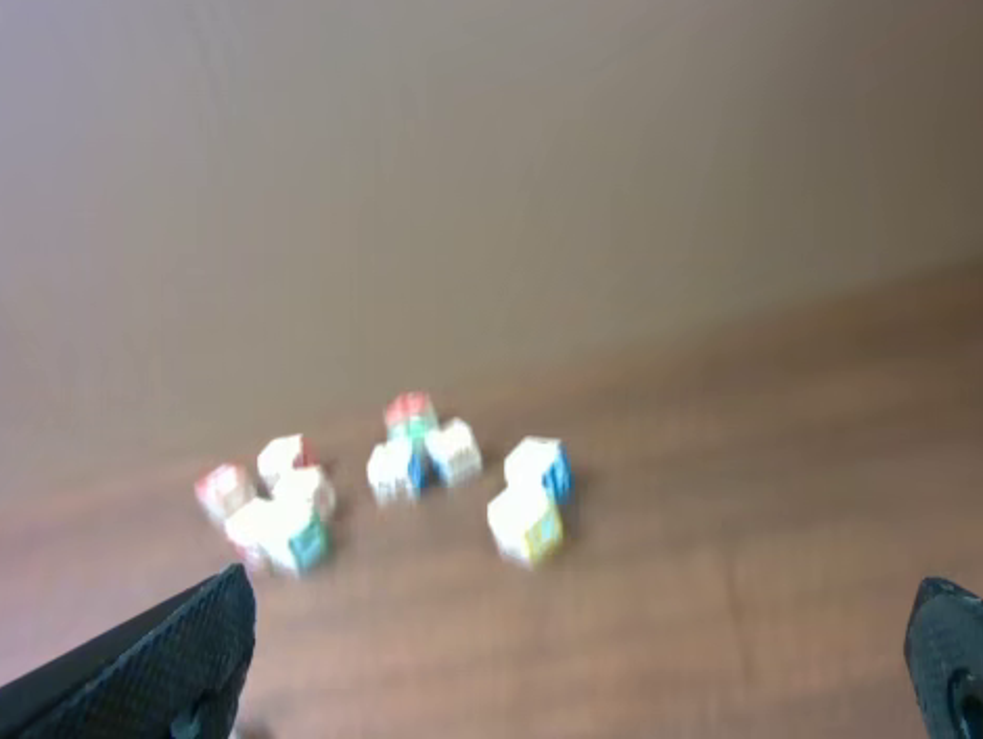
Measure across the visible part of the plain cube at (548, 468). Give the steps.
True size: about 4.4 cm
Edge pixels: (510, 453), (570, 477)
Size in the image = sqrt((570 - 510)^2 + (477 - 453)^2) = 65 px
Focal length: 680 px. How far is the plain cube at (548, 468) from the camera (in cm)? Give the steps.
Depth = focal length * true size / size in the image = 680 * 4.4 / 65 = 46.0 cm
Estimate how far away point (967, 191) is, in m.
0.586
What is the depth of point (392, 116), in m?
0.540
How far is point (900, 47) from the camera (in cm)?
53.4
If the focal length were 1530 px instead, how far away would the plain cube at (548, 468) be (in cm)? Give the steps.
Depth = focal length * true size / size in the image = 1530 * 4.4 / 65 = 103.6 cm
